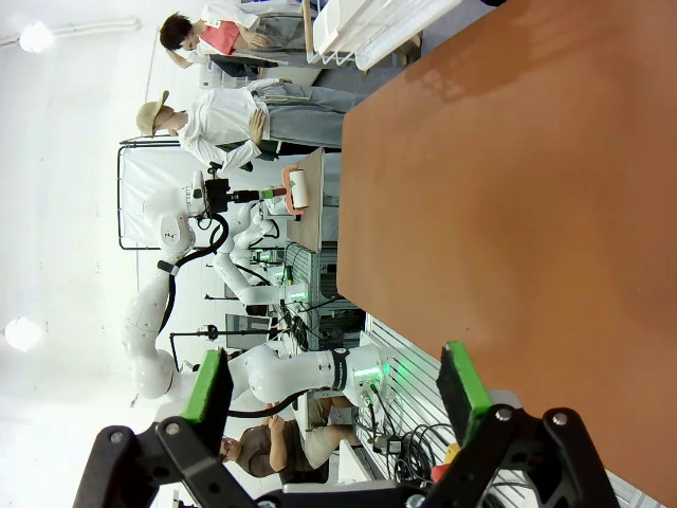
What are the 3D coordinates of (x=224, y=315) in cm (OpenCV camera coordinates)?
(-104.9, 49.8, 338.7)

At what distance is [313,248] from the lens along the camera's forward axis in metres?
2.355

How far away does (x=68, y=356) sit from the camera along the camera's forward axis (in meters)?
2.985

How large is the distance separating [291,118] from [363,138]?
994mm

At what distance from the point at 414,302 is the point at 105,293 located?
3.245 metres

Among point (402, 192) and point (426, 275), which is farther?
point (402, 192)

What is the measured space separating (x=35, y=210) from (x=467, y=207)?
12.309 feet

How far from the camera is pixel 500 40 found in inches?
19.34

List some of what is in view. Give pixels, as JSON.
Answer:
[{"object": "roller", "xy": [298, 191]}]

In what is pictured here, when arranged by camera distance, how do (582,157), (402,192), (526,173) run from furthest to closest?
(402,192)
(526,173)
(582,157)

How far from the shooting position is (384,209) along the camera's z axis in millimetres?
936

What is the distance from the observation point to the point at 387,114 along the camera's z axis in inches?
36.35

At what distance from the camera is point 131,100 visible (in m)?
2.922

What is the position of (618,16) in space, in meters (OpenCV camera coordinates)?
(0.313, -0.275, 0.279)

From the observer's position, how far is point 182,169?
3102mm

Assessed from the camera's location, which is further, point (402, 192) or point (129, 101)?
point (129, 101)

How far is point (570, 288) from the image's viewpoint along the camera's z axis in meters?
0.394

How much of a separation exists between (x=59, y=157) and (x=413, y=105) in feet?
11.296
